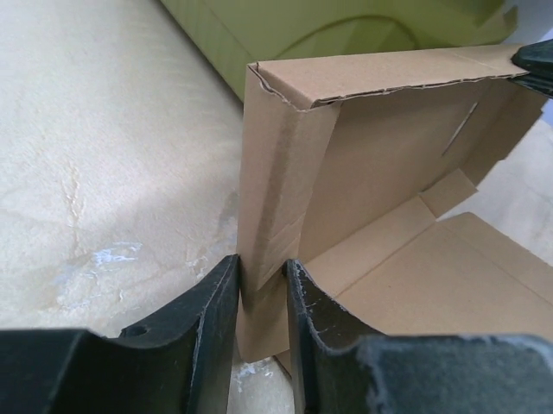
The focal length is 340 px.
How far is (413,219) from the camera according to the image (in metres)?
0.274

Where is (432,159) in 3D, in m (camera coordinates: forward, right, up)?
(0.246, 0.110, 0.037)

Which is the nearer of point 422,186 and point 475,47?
point 475,47

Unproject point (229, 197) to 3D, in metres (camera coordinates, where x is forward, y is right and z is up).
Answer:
(0.229, -0.036, 0.009)

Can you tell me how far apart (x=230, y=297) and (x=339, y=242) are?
13.2cm

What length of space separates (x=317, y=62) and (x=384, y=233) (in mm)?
170

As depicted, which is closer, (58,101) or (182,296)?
(182,296)

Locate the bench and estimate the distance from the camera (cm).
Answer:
(104, 155), 21.2 cm

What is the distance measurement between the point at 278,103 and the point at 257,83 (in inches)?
0.45

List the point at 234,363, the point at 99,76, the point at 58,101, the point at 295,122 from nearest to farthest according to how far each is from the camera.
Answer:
the point at 295,122, the point at 234,363, the point at 58,101, the point at 99,76

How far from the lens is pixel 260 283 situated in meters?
0.136

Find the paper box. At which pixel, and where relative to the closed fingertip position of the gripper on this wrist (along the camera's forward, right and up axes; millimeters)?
(389, 164), offset (59, 74, 52)

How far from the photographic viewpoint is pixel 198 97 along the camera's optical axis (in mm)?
274

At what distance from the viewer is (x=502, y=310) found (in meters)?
0.232

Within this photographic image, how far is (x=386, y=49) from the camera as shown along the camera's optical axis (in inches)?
6.77

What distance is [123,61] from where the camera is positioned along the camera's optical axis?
0.873ft

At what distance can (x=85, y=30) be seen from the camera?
0.889 ft

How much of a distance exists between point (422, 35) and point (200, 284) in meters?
0.156

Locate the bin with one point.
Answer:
(346,26)

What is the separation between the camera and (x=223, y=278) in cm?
11.4
